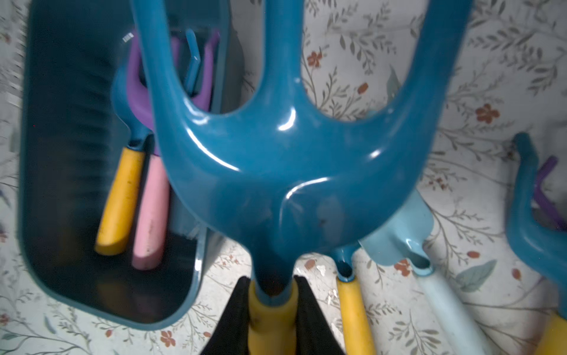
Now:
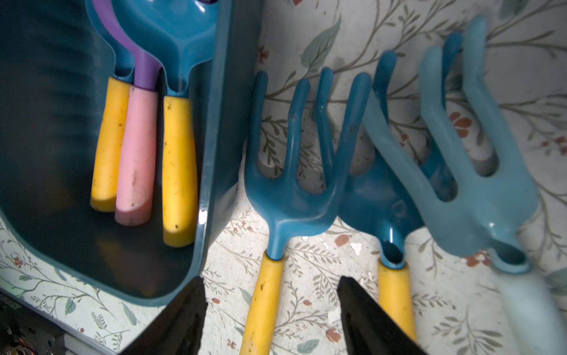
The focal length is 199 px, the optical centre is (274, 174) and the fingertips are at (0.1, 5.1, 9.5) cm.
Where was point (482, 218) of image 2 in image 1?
[402, 237]
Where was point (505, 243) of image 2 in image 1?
[417, 254]
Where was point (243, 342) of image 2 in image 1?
out of view
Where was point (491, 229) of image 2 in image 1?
[408, 245]
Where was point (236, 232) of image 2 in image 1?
[224, 266]
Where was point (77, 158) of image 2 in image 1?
[88, 210]
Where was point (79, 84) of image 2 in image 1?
[96, 152]
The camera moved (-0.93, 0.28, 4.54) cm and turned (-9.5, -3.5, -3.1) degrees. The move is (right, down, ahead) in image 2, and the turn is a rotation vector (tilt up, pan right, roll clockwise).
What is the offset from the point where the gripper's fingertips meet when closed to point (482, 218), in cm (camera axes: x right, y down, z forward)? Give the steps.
In image 1: (402, 237)
Lens distortion: small
With the camera's turn undone = (402, 237) rotated by (9.5, 3.5, 3.1) degrees = (411, 211)
Disparity in x = 411 - 482 = -71 px
Pixels from centre = 411 - 274 = 137 px
Depth = (focal length * move right - pixels from centre * move ahead) / disparity = (199 * (-0.93) - 137 * 4.54) / (-71) = (-185.07 - 621.98) / (-71) = -807.05 / (-71) = 11.4 cm
Right of the camera = (x - centre x) * depth / focal length = (482 - 274) * 11.4 / 199 = 11.9 cm
Down from the camera = (y - centre y) * depth / focal length = (218 - 174) * 11.4 / 199 = 2.5 cm
From the fingertips = (right, down, depth) - fingertips = (11.9, 2.5, 11.4) - (0.1, 5.1, 9.5) = (11.8, -2.6, 1.9) cm
Would the fingertips close on that exact spot? no
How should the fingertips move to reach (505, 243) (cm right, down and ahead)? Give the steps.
In image 1: (417, 254)
Lens distortion: small
With the camera's turn undone = (417, 254) rotated by (9.5, 3.5, 3.1) degrees = (424, 228)
Disparity in x = 424 - 505 = -81 px
Pixels from centre = 424 - 274 = 150 px
Depth = (focal length * move right - pixels from centre * move ahead) / disparity = (199 * (-0.93) - 150 * 4.54) / (-81) = (-185.07 - 681) / (-81) = -866.07 / (-81) = 10.7 cm
Right of the camera: about 12.4 cm
Down from the camera: about 3.5 cm
From the fingertips = (right, down, depth) - fingertips = (12.4, 3.5, 10.7) - (0.1, 5.1, 9.5) = (12.3, -1.6, 1.2) cm
Would the fingertips close on that exact spot? no
